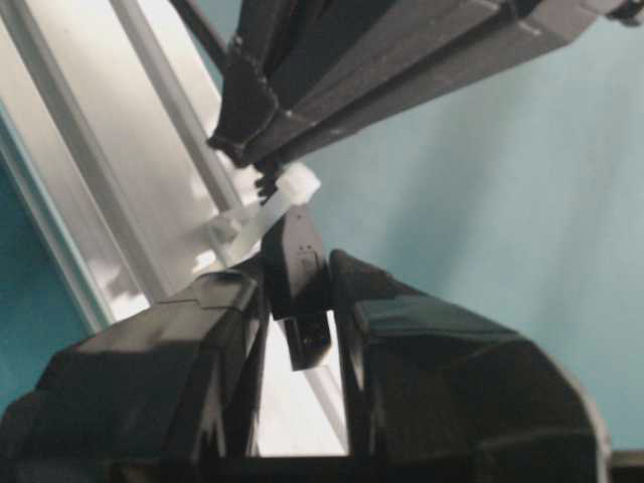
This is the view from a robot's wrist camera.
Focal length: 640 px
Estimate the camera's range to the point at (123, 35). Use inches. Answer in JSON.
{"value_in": 7}
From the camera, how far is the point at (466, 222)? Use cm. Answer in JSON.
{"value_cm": 26}
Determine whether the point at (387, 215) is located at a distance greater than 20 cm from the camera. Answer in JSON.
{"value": true}
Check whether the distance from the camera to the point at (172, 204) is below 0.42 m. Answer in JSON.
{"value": true}
